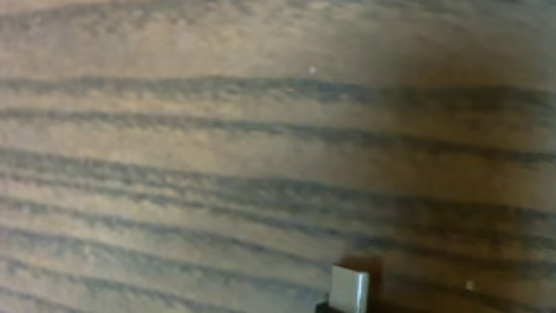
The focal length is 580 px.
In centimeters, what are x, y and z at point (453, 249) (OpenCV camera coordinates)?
(2.8, 1.5, 8.8)

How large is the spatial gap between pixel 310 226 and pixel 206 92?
3.0cm

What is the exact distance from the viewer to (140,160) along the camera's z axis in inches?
4.36

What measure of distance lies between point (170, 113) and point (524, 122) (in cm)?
6.1

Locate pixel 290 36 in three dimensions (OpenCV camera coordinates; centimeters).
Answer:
(0.3, -2.0, 9.9)

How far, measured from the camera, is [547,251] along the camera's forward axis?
82mm

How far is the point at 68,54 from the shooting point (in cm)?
11.7

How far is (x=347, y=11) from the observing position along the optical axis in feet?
0.312

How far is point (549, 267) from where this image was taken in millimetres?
82

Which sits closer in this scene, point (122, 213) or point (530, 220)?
point (530, 220)

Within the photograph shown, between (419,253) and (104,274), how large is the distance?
6.1cm

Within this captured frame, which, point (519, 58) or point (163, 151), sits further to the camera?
point (163, 151)

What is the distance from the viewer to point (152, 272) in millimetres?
110

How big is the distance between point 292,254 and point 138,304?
3.3 centimetres

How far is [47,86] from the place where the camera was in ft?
0.390

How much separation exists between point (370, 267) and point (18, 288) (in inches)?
2.91

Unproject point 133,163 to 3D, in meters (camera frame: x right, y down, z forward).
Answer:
(-0.026, 0.002, 0.111)

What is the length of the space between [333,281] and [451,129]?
0.031 metres

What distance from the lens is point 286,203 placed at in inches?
3.91

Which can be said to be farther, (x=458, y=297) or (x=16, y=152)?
(x=16, y=152)

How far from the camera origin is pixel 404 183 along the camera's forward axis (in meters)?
0.091
